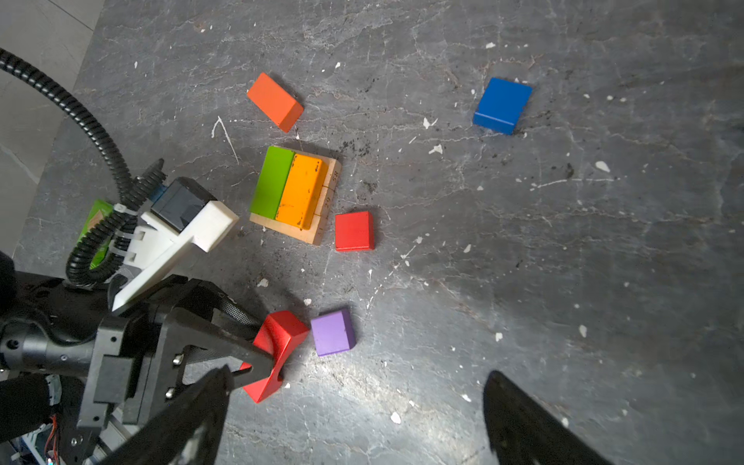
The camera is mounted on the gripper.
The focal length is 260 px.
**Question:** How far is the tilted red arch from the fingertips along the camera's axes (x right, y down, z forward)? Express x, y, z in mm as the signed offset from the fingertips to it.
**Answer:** (-58, 28, 116)

